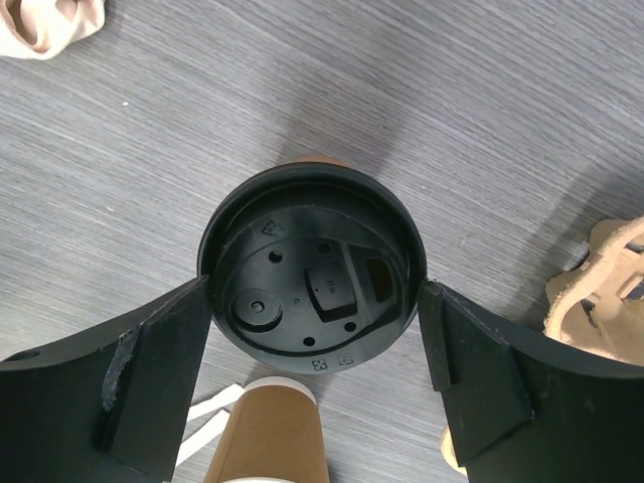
The distance from the camera to the surface at column 536, row 277 comes out to 25.9cm.
The distance from the camera to the surface at column 293, row 284 is 14.1cm.
The Euclidean distance from the surface at column 599, row 184 to the surface at column 130, row 405 measures 26.4cm.
From the viewpoint of this photo, the surface at column 130, row 405 is 8.7cm away.
The depth of the surface at column 302, row 391 is 28.4cm.
The depth of the surface at column 123, row 155 is 22.3cm.
